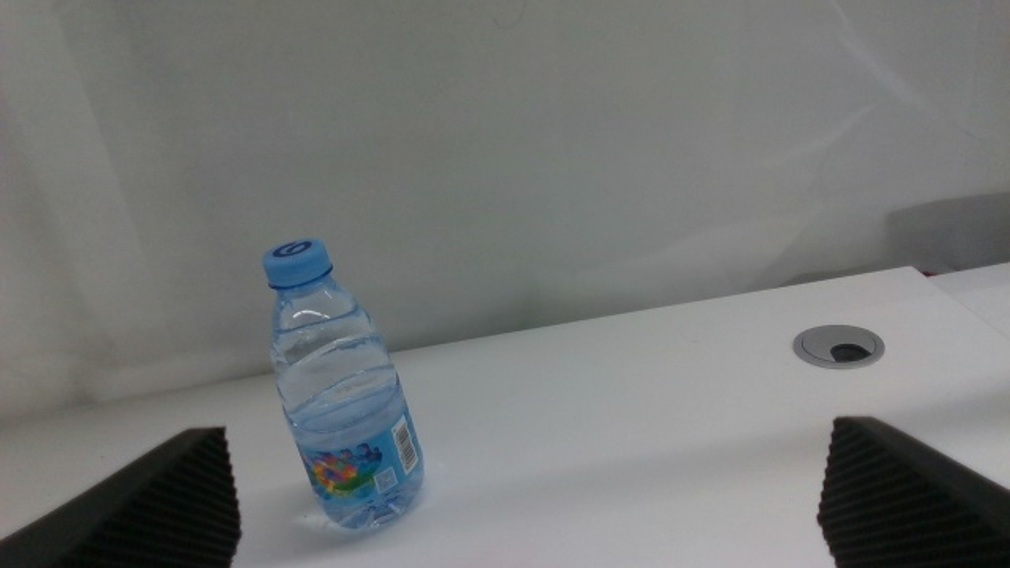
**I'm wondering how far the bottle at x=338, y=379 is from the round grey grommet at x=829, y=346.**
33.4 centimeters

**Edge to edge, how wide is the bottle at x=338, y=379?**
6.1 centimeters

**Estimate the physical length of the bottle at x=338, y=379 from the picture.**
16.7 centimeters

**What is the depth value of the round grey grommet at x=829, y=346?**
49.2 centimeters

